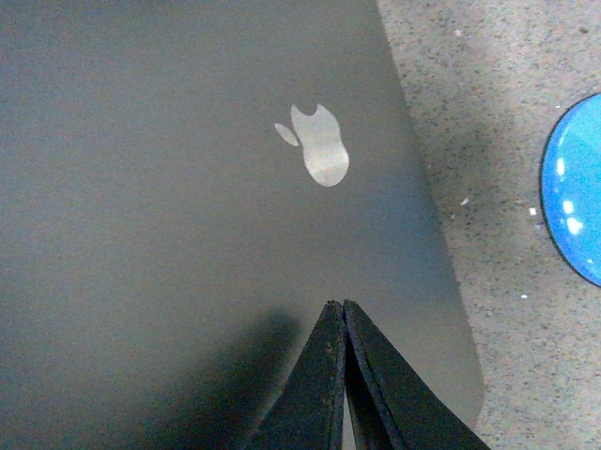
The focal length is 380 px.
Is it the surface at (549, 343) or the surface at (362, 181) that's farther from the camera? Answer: the surface at (549, 343)
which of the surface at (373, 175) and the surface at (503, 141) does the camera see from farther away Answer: the surface at (503, 141)
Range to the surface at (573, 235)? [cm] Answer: about 23.6cm
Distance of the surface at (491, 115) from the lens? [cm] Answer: about 23.9cm
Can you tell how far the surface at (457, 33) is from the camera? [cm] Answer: about 23.6cm
